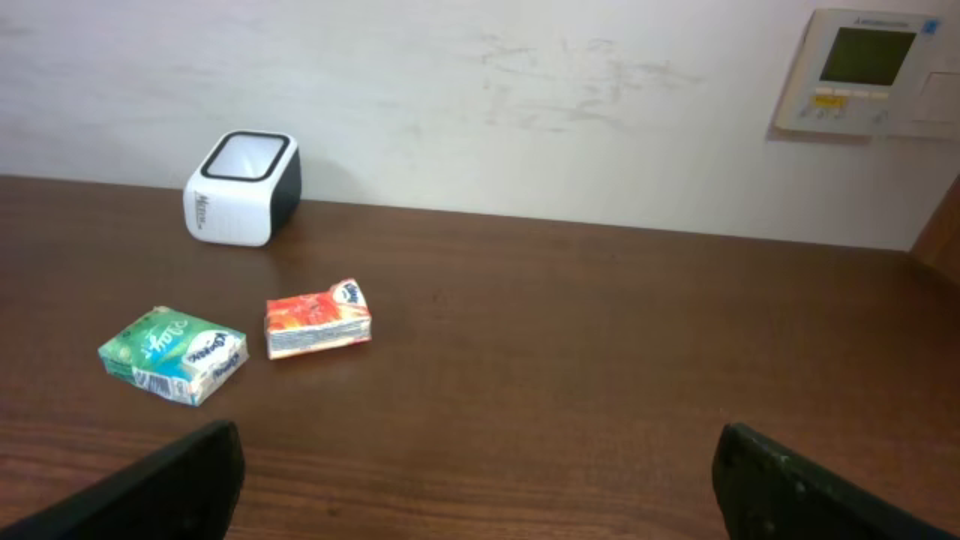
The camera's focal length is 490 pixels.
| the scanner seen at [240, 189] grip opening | 4.6 inches |
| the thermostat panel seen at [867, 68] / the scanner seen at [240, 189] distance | 26.7 inches |
